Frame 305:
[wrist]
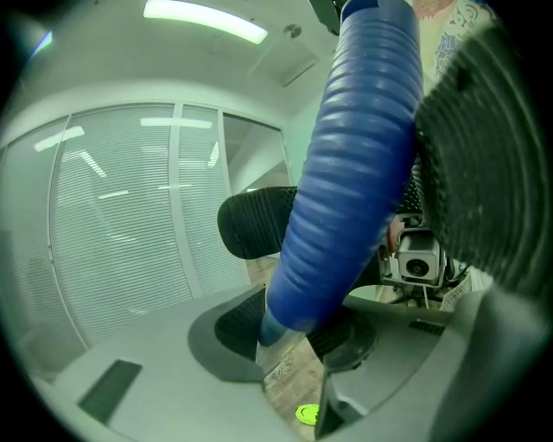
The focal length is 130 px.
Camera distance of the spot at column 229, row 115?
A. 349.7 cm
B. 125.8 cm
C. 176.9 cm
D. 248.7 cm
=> B. 125.8 cm
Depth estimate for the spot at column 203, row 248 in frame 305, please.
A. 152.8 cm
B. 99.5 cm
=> B. 99.5 cm
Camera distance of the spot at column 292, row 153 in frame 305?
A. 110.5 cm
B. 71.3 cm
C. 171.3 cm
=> C. 171.3 cm
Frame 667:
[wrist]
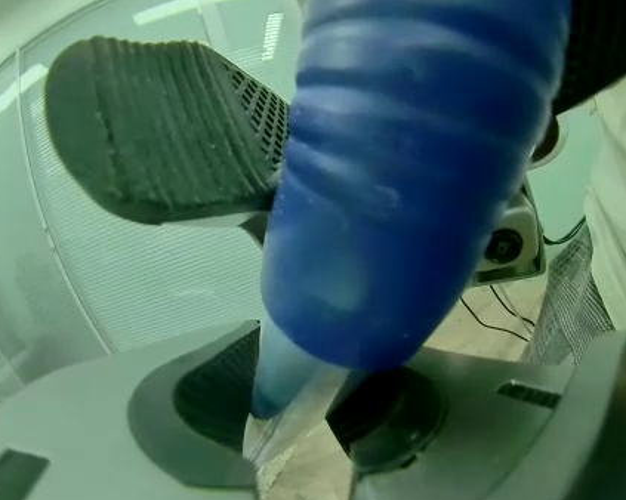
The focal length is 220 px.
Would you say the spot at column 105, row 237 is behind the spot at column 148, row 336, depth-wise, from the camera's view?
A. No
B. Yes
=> A. No
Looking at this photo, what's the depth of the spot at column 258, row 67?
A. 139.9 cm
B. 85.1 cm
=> B. 85.1 cm
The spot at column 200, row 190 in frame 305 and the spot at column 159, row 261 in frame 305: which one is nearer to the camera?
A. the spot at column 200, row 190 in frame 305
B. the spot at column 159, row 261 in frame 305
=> B. the spot at column 159, row 261 in frame 305
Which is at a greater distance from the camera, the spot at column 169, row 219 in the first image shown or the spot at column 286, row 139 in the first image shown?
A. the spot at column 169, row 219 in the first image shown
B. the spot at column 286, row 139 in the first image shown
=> B. the spot at column 286, row 139 in the first image shown
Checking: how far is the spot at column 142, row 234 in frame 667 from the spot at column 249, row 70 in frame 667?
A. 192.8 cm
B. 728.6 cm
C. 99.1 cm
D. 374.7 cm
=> C. 99.1 cm
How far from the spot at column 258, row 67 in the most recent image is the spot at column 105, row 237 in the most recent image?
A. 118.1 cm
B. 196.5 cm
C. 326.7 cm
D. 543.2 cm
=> A. 118.1 cm
